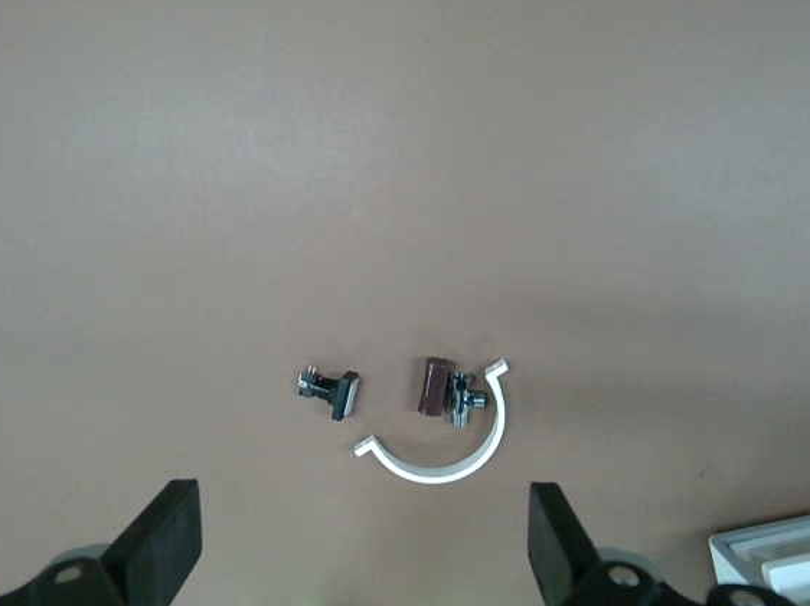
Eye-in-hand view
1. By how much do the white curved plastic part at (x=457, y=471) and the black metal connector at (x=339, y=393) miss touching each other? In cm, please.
3.6
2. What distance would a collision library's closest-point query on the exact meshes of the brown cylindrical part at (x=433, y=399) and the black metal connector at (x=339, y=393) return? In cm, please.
7.0
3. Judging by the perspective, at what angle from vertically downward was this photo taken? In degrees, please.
9
